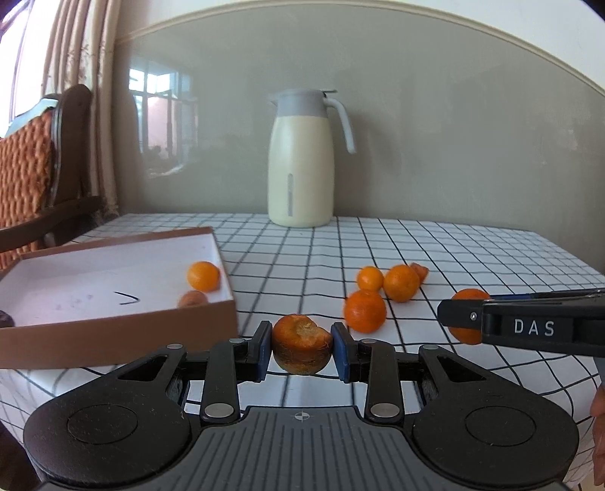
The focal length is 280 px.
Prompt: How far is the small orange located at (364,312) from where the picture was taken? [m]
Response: Maybe 0.234 m.

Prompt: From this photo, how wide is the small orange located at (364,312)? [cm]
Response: Somewhere near 3.8 cm.

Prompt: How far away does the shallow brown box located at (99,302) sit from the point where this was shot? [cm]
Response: 26.3 cm from the camera.

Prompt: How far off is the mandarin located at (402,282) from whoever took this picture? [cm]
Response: That's 28.0 cm.

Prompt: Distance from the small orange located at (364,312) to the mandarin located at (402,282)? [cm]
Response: Close to 7.2 cm.

